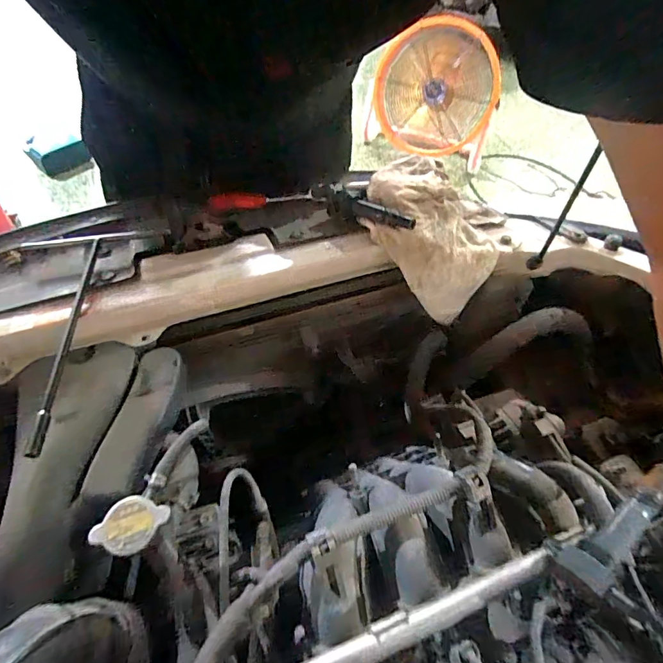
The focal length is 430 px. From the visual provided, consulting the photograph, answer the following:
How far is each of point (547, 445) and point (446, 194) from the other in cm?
37.9

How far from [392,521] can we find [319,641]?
0.386 ft

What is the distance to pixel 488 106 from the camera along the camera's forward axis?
1.719 metres

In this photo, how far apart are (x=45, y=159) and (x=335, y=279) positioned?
5.825ft

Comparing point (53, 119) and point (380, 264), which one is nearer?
point (380, 264)

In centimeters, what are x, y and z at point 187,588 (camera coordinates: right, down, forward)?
(-13.1, 23.2, 39.3)

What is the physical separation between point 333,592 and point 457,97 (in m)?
1.890

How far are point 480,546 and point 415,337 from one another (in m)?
0.283

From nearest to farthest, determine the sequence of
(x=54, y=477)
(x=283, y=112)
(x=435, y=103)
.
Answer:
(x=54, y=477)
(x=283, y=112)
(x=435, y=103)

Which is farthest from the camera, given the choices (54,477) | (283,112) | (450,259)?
(283,112)

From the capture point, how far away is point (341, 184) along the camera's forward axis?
0.693 m

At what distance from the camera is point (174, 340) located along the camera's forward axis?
52.9 centimetres

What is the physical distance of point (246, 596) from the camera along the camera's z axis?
0.365 meters

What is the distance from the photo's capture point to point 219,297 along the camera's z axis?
55.6 centimetres

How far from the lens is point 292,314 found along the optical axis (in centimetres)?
60.8

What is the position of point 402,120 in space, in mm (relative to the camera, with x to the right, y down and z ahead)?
(316, -943, 1869)

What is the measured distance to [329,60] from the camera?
621 mm

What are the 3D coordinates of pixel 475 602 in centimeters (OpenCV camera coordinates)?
(11.8, 22.2, 36.2)

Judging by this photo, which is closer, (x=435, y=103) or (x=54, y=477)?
(x=54, y=477)

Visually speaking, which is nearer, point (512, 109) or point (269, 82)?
point (269, 82)

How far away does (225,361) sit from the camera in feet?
1.837

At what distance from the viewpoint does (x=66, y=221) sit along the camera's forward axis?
23.85 inches

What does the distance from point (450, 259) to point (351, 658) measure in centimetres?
45.3
